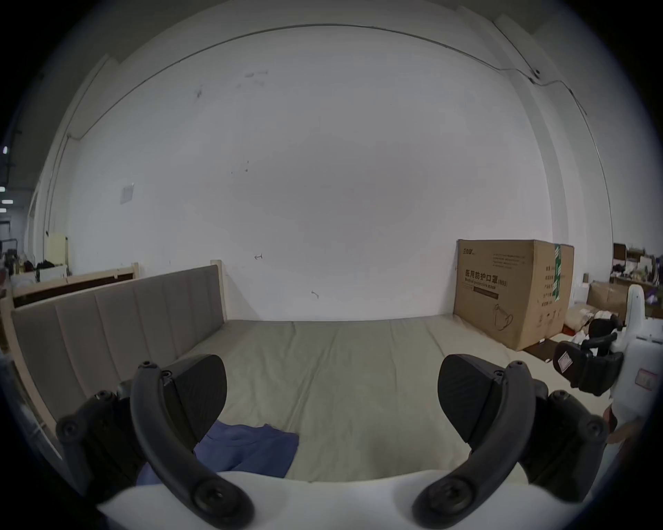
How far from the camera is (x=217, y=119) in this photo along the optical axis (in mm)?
1005

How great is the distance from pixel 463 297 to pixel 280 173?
4.458ft

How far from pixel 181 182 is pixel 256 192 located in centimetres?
63.3

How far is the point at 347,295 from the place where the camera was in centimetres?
113.1

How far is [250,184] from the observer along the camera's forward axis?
1062 mm

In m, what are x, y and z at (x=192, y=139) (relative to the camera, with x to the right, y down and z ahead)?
(-1.035, -0.938, 1.012)

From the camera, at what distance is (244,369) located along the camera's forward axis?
613mm

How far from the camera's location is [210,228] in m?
1.079

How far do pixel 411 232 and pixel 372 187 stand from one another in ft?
1.169

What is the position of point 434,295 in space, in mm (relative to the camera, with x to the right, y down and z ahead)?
(662, 188, 1145)

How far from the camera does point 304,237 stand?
109.8 cm

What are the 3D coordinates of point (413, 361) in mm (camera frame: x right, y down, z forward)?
(314, 368, 658)

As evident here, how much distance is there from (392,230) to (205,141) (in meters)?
1.422

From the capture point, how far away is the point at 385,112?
102.8cm

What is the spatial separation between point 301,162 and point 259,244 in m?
0.548

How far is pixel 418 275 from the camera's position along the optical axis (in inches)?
44.50

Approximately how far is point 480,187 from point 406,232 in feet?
2.328

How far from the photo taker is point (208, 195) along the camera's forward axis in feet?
3.476
